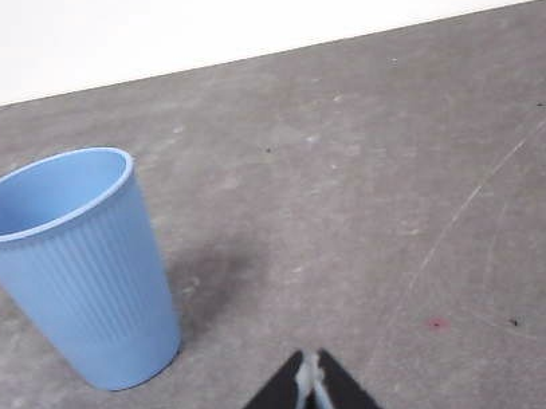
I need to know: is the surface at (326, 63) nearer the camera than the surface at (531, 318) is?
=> No.
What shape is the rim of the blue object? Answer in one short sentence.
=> The rim is round.
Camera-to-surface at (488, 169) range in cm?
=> Roughly 39.6 cm.
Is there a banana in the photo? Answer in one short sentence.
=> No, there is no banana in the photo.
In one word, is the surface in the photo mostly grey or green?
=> Grey
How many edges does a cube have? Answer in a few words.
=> Twelve edges
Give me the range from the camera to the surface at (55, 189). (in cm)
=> Roughly 33.0 cm.
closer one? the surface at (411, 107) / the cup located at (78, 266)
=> The cup located at (78, 266).
